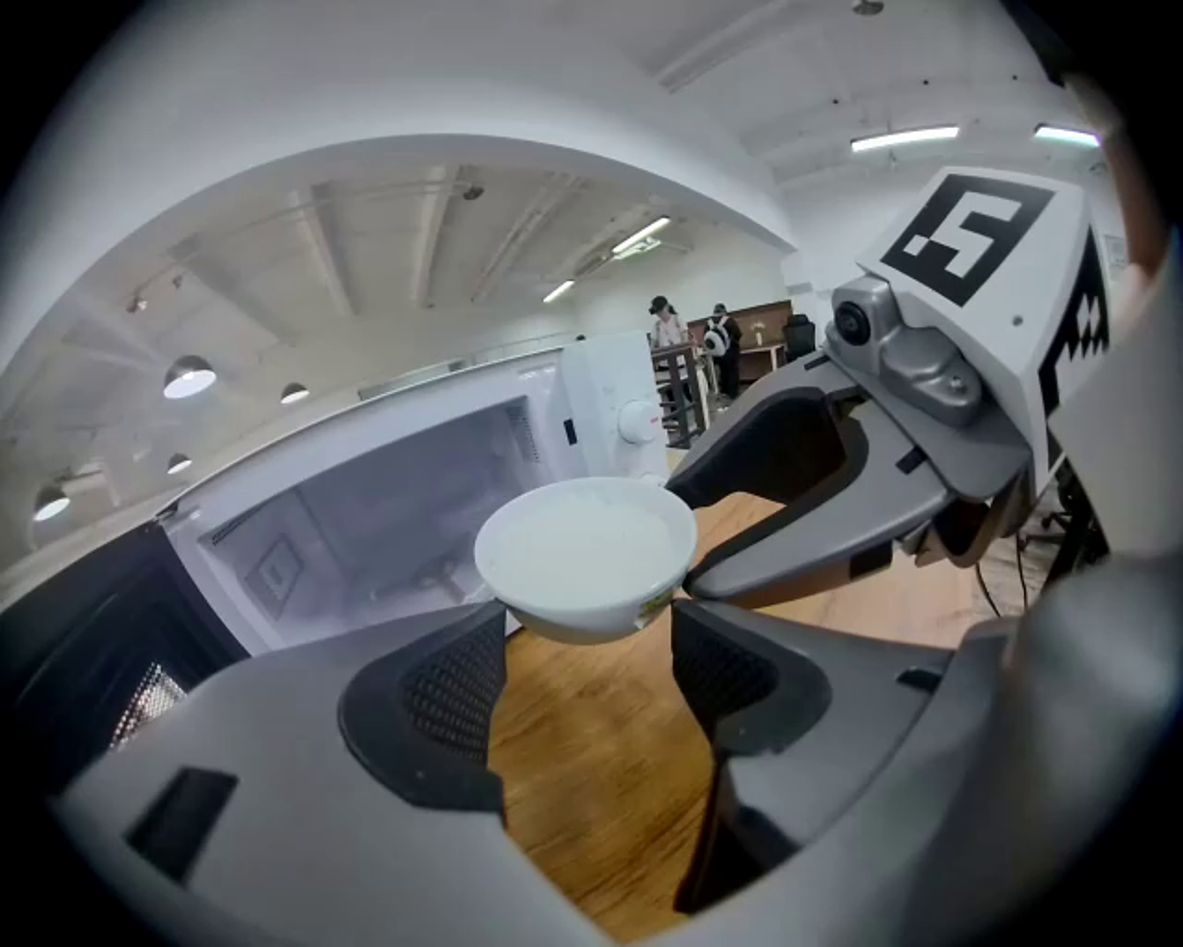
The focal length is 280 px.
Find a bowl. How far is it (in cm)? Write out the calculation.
Position in the image: (588, 552)
Edge pixels: (475, 561), (692, 561)
Span in pixels = 692 - 475 = 217 px
Actual span ≈ 8.2 cm
Distance from the camera = focal length × actual span / span in pixels = 280 × 8.2 / 217 = 10.6 cm
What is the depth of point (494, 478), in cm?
47.8
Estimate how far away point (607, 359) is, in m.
0.229
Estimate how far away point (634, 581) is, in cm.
9.3
